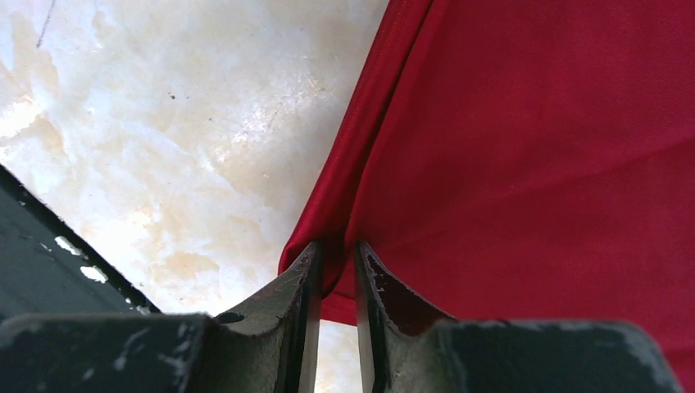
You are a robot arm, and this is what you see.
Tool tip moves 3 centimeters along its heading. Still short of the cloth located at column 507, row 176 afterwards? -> No
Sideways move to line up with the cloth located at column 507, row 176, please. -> For the cloth located at column 507, row 176: 6.8 centimeters right.
